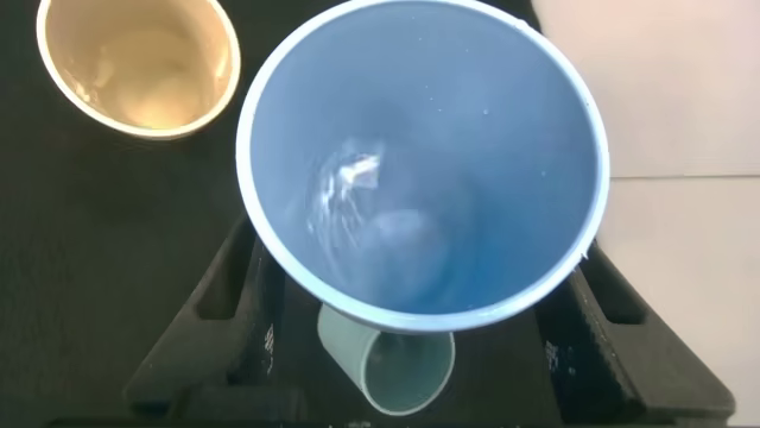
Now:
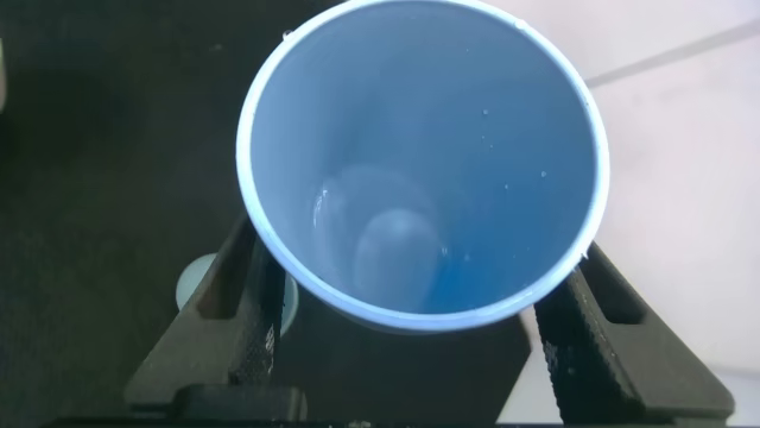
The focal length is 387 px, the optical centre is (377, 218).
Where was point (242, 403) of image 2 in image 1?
on the gripper
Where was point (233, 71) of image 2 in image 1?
hidden
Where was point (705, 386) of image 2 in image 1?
on the gripper
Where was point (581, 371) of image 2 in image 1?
on the gripper
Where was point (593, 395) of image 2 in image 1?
on the gripper
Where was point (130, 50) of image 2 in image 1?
hidden
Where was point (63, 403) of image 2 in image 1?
hidden
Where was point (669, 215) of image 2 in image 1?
out of view
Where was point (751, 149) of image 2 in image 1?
out of view
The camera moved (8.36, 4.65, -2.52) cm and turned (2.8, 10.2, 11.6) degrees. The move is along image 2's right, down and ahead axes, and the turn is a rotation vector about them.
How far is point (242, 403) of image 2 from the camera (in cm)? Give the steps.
In image 1: it moves with the camera, so can't triangulate
Depth ≈ 6.1 cm
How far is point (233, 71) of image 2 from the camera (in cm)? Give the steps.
In image 1: hidden, so can't triangulate
Depth ≈ 38.0 cm
